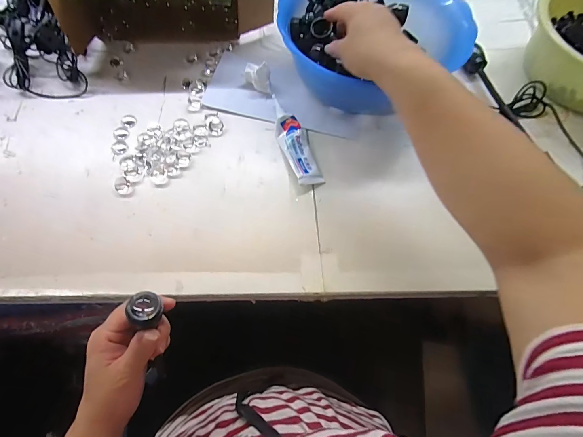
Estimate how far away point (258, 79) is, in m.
0.442
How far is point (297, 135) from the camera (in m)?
0.408
